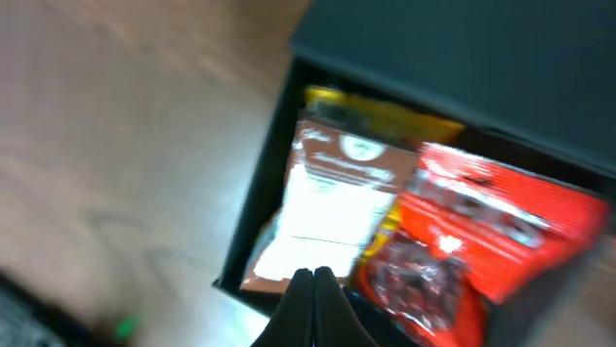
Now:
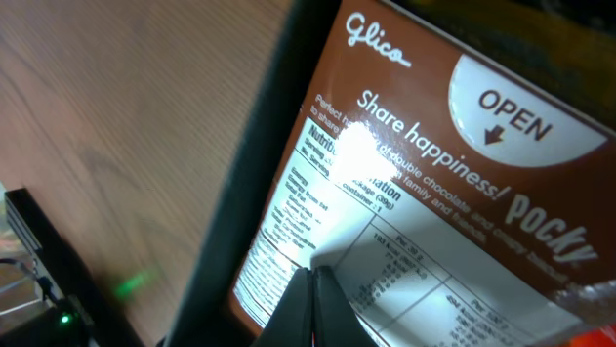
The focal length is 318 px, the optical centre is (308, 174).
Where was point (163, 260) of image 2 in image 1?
[171, 279]
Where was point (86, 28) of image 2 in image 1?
[96, 121]
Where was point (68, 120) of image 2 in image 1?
[71, 191]
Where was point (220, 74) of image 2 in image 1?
[211, 137]
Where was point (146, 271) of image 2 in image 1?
[154, 295]
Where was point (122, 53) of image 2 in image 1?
[131, 133]
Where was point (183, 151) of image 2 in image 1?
[186, 190]
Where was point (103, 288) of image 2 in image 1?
[103, 334]
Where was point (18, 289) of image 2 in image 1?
out of view
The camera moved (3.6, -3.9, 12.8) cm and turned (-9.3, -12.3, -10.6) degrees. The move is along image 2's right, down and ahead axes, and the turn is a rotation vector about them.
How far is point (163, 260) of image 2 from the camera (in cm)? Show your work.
Match in image 1: (171, 279)
Lens distortion: small
Without the rotation = (171, 279) rotated by (9.3, 12.3, 10.6) degrees = (238, 201)
Shift in x = 238 - 163 = 75 px
Pixels from centre = 238 - 308 = -70 px
Depth = (focal length × move right - pixels from centre × move ahead) / shift = (318 × 3.6 - (-70) × 12.8) / 75 = (1144.8 - (-896)) / 75 = 2040.8 / 75 = 27.2 cm
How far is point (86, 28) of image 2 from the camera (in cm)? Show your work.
Match in image 1: (96, 121)
Lens distortion: small
Without the rotation = (96, 121) rotated by (9.3, 12.3, 10.6) degrees = (192, 44)
Shift in x = 192 - 86 = 106 px
Pixels from centre = 192 - 308 = -116 px
Depth = (focal length × move right - pixels from centre × move ahead) / shift = (318 × 3.6 - (-116) × 12.8) / 106 = (1144.8 - (-1484.8)) / 106 = 2629.6 / 106 = 24.8 cm
